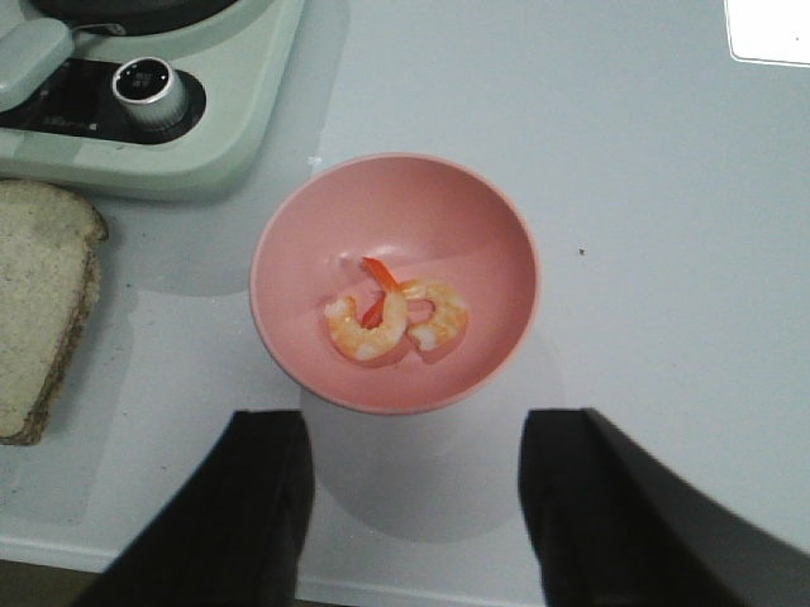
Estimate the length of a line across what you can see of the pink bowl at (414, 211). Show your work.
True size ≈ 13.1 cm
Edges: (251, 283), (538, 283)
Size in pixels = 538 - 251 = 287 px
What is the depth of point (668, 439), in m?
0.308
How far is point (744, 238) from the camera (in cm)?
35.6
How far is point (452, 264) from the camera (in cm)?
33.6
